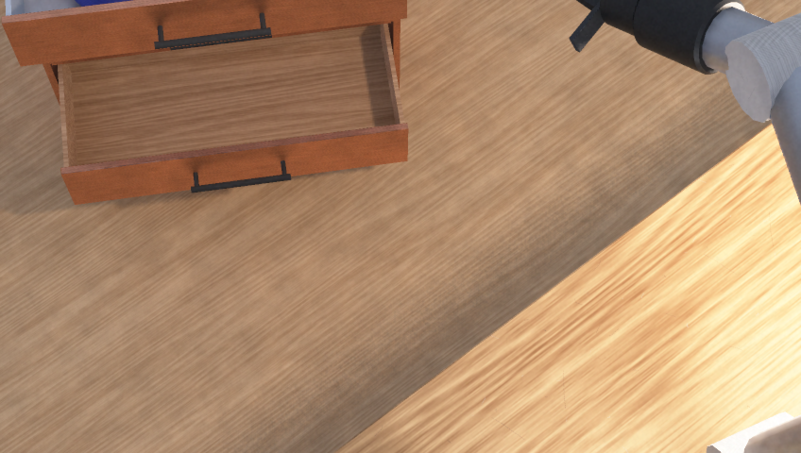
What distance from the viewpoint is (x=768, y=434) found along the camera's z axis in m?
1.344

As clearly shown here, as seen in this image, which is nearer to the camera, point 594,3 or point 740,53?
point 740,53

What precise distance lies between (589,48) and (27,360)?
1.187 m

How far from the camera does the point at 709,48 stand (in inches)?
50.80

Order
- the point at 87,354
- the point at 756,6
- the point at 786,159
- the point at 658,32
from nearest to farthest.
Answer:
the point at 786,159 < the point at 658,32 < the point at 87,354 < the point at 756,6

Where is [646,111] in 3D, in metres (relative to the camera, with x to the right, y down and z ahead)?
(0.460, -0.215, 2.794)

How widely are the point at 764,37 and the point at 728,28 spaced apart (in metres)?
0.045

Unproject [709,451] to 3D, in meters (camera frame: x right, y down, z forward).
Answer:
(0.297, 0.216, 1.435)

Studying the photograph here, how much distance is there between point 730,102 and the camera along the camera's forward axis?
280.3 cm

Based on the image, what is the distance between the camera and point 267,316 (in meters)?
2.620

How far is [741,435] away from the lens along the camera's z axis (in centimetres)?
141.9

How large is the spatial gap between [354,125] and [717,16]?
4.478ft

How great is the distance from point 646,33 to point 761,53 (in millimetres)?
132

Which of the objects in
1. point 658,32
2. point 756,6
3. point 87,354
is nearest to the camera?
point 658,32

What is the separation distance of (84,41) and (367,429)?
835 mm

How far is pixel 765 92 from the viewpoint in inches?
48.66

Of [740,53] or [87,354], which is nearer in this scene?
[740,53]

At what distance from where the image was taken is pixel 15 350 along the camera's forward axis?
8.501 feet

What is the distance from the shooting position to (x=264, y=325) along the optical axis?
261.3 centimetres

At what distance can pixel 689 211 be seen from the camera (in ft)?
5.707

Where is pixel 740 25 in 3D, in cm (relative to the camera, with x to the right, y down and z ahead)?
(29.0, -17.1, 127.5)

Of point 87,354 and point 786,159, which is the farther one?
point 87,354

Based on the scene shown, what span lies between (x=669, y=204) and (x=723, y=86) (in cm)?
113.9
